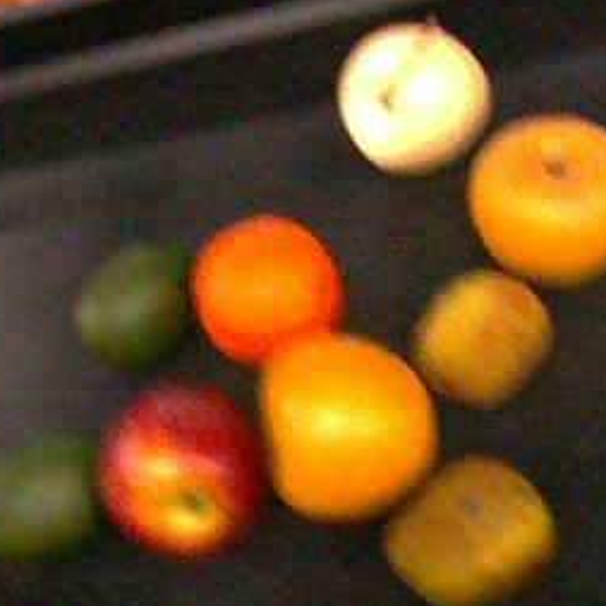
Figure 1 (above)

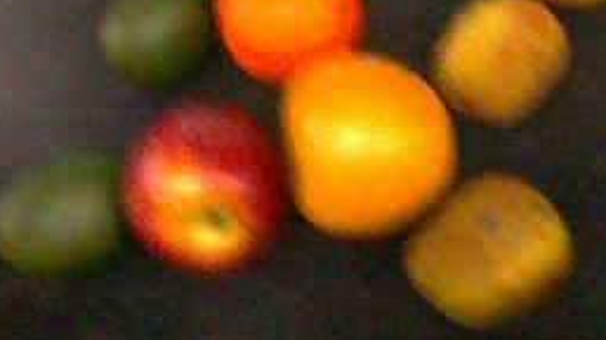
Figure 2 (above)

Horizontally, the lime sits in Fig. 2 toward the left.
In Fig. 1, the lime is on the left.
